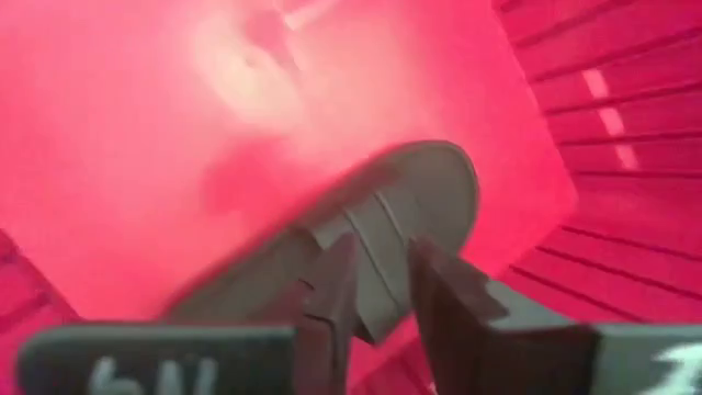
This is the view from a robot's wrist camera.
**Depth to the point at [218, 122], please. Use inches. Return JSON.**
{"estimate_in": 10.1}

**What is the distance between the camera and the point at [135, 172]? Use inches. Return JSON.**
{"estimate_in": 9.5}

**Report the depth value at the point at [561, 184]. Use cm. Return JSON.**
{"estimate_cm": 33.5}

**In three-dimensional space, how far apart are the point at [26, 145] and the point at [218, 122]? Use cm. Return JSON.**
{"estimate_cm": 11.9}

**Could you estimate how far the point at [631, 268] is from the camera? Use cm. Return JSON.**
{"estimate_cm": 25.0}

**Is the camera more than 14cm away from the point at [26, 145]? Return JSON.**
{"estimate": true}

